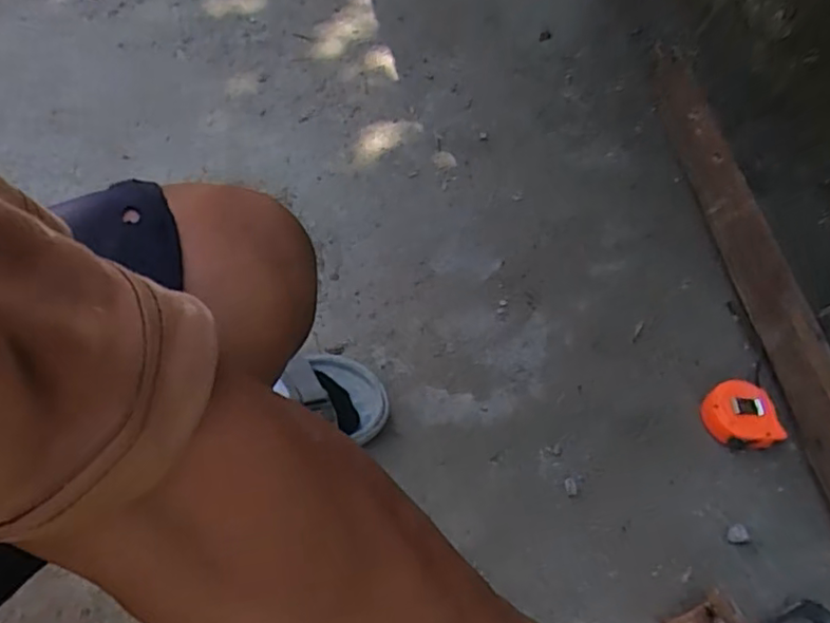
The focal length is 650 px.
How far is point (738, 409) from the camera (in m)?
0.683
